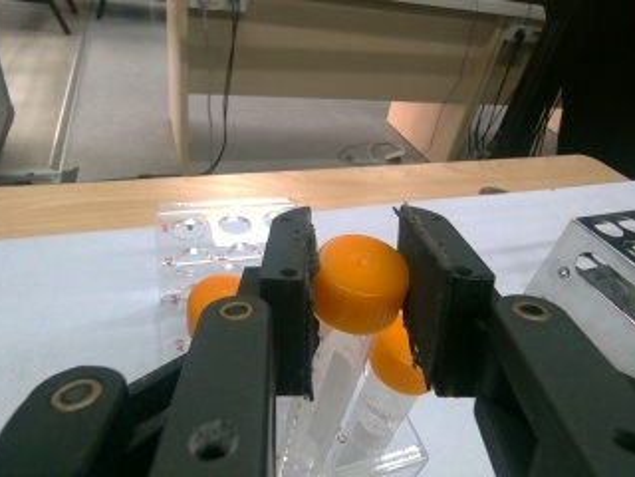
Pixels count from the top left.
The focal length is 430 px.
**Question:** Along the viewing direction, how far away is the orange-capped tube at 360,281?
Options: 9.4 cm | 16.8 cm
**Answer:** 9.4 cm

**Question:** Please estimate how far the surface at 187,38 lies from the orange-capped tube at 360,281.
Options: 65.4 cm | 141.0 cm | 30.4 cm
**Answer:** 141.0 cm

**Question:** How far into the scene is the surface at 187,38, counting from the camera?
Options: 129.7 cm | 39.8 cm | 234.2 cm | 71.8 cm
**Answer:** 129.7 cm

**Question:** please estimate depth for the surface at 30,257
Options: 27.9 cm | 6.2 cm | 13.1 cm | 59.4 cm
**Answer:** 27.9 cm

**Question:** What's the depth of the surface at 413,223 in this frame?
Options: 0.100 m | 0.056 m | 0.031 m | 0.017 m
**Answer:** 0.100 m

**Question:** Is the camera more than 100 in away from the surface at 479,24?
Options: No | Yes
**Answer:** No

